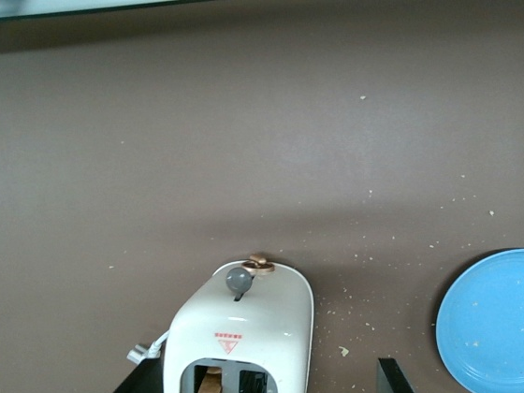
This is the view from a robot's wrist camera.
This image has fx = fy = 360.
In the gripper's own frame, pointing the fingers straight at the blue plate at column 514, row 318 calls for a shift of 11 inches right and 3 inches down.
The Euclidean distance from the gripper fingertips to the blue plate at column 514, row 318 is 16 inches.
